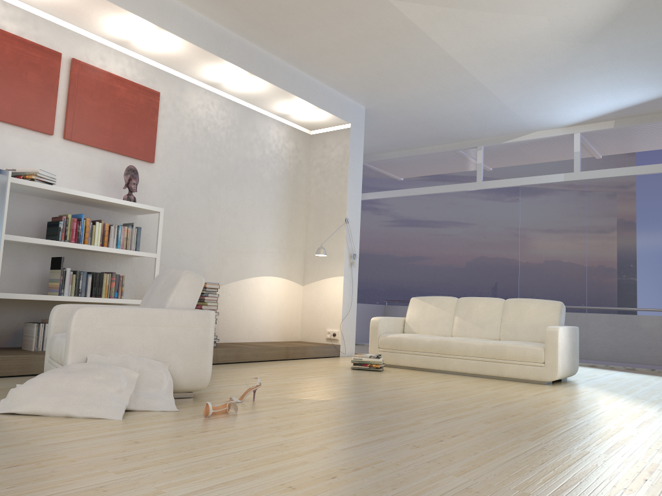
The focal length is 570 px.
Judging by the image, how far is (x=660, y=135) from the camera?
869 centimetres

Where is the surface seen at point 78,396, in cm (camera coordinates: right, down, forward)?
(-134, 79, 304)

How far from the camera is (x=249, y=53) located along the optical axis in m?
6.45

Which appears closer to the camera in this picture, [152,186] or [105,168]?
[105,168]

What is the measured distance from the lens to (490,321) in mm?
6525

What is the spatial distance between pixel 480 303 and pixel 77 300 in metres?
4.31

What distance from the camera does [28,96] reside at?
16.8 feet

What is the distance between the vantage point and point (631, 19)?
560cm

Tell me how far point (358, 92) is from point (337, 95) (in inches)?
11.2

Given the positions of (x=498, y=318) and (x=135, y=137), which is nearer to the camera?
(x=135, y=137)

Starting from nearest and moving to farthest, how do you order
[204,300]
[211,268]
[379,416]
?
[379,416], [204,300], [211,268]

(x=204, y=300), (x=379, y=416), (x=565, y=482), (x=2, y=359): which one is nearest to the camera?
(x=565, y=482)

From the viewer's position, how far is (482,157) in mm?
9587

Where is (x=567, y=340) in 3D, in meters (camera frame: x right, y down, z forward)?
(2.38, 0.93, 5.77)

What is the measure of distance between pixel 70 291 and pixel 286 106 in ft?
12.2

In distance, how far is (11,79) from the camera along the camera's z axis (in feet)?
16.5

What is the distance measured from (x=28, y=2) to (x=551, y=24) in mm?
4977

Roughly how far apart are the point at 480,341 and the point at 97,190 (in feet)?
13.8

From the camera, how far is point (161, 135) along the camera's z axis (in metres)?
6.33

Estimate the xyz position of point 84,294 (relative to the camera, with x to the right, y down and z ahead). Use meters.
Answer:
(-2.21, 0.41, 5.13)

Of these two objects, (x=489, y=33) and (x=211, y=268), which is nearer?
(x=489, y=33)

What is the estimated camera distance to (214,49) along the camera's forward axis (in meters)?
6.03

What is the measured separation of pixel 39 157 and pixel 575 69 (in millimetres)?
5899
